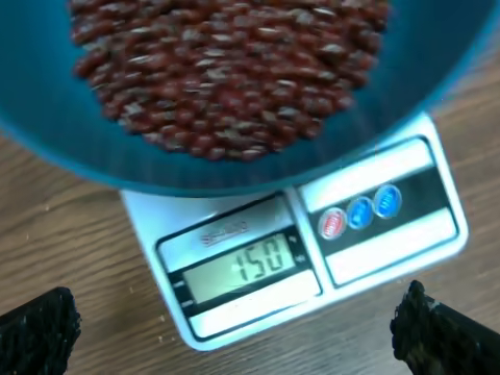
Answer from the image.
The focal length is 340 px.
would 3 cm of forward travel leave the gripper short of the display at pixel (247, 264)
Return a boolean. True
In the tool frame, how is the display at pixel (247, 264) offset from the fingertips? 0.3 cm right, 3.4 cm down, 6.2 cm forward
